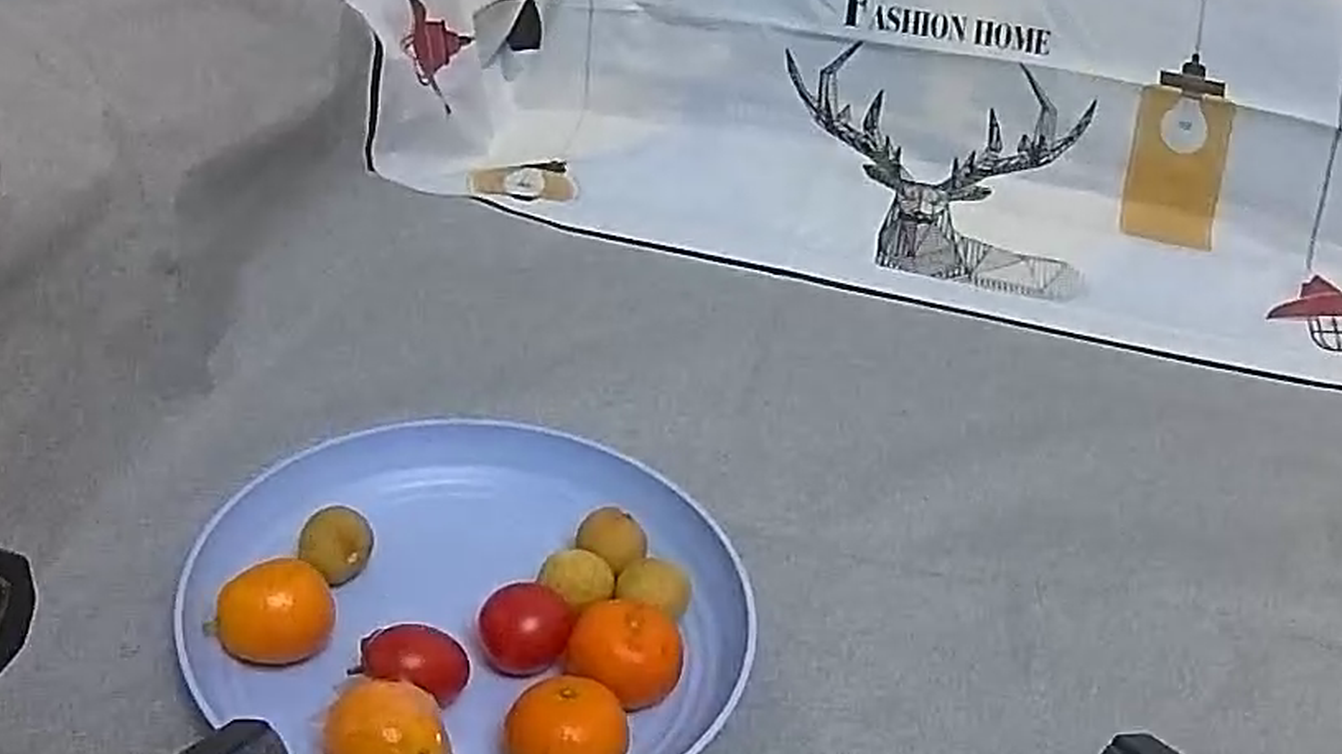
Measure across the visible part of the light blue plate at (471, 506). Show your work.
Real size ≈ 19.1 cm
Edge pixels: (175, 630), (754, 630)
Apparent size = 754 - 175 = 579 px
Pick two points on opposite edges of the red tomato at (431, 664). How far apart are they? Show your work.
Real size ≈ 3.4 cm
Edge pixels: (367, 638), (467, 679)
Apparent size = √((467 - 367)² + (679 - 638)²) = 108 px
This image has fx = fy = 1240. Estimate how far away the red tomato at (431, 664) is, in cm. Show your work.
Distance from the camera = focal length × real size / apparent size = 1240 × 3.4 / 108 = 39.0 cm
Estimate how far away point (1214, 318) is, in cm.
64.4
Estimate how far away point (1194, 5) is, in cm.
65.1
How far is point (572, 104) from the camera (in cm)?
77.0
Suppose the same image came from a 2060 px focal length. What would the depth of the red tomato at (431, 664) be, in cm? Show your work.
Distance from the camera = focal length × real size / apparent size = 2060 × 3.4 / 108 = 64.9 cm
